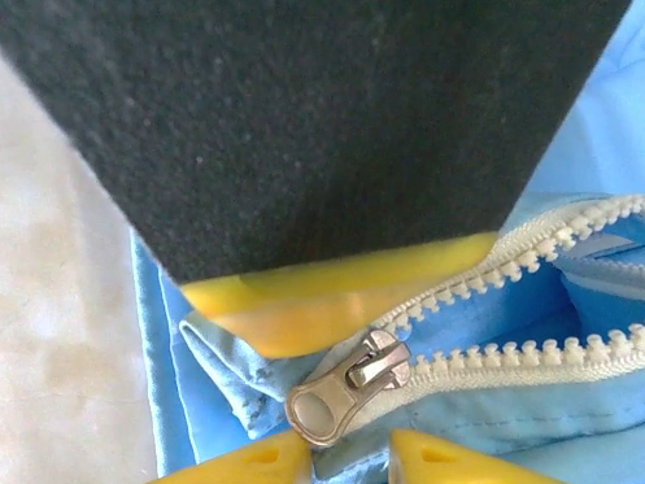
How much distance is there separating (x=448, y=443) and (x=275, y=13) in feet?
0.228

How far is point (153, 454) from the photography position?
0.447 ft

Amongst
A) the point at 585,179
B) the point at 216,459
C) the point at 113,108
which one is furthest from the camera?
the point at 585,179

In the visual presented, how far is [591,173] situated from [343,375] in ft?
0.415

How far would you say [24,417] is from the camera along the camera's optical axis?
13.2 cm

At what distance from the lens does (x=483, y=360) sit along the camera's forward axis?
0.284 ft

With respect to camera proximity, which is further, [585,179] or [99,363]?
[585,179]

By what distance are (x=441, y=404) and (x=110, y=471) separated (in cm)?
9.4

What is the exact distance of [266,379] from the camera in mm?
90

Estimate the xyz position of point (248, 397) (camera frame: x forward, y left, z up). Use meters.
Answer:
(0.105, 0.015, -0.032)

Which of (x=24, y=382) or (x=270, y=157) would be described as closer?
(x=270, y=157)

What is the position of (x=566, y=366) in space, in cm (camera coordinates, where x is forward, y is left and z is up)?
(8.2, -4.1, -2.1)

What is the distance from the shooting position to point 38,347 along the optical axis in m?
0.137

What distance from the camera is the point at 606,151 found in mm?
169

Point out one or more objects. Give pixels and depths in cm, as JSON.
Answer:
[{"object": "slider", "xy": [352, 384], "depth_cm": 8.6}, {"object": "zipper", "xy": [544, 358], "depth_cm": 8.3}]

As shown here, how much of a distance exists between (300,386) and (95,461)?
3.11 inches

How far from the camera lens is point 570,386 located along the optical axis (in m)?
0.082

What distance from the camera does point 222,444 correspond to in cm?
13.2
